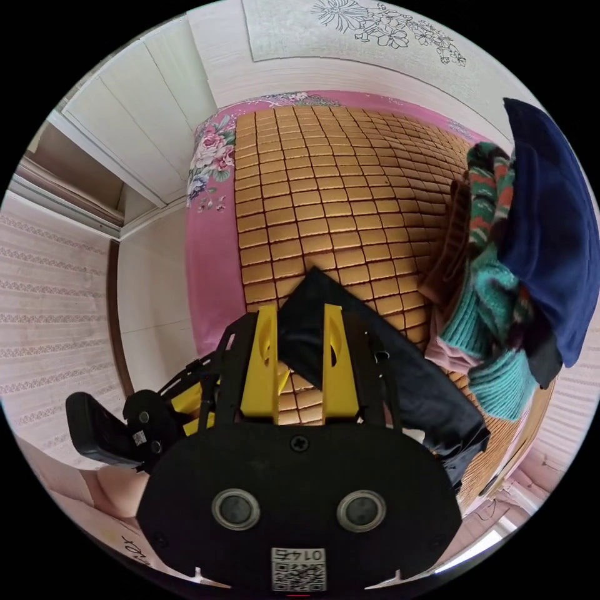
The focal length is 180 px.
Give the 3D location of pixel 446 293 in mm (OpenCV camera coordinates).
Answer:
(202, -16, 187)

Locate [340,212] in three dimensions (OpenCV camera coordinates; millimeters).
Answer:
(65, -140, 241)

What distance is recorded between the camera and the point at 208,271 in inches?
9.61

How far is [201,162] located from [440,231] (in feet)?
1.59

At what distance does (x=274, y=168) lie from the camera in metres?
0.24

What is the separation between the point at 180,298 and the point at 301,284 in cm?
96.3

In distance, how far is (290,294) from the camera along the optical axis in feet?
0.78

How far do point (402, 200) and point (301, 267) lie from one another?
0.22m

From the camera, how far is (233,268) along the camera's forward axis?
241 mm

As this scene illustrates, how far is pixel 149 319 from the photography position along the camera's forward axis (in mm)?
899

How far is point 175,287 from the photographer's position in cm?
90.5

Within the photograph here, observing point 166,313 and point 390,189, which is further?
point 166,313

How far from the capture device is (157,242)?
0.92 metres

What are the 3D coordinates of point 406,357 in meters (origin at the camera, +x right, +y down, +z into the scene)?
(0.163, 0.079, 0.227)

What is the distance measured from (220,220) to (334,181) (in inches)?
7.75

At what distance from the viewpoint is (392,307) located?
0.23 meters

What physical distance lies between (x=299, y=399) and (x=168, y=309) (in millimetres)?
1041

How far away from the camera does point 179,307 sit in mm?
897

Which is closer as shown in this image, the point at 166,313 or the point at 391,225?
the point at 391,225

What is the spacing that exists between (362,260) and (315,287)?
0.264 ft
